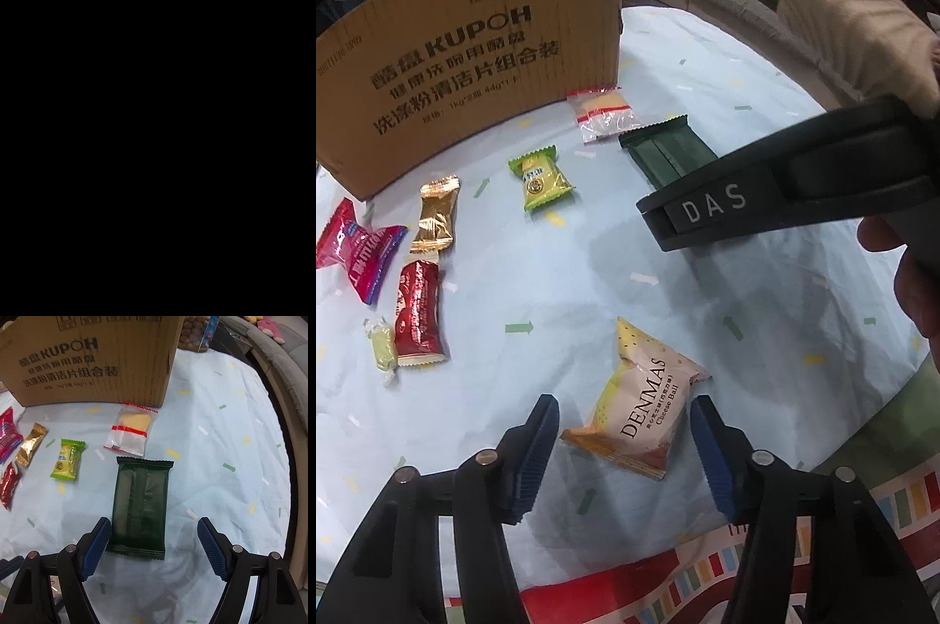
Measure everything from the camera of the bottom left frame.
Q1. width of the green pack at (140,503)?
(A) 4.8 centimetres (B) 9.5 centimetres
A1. A

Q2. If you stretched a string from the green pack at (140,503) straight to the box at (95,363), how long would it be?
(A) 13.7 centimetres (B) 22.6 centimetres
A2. A

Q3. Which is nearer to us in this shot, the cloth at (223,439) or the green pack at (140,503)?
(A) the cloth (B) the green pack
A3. B

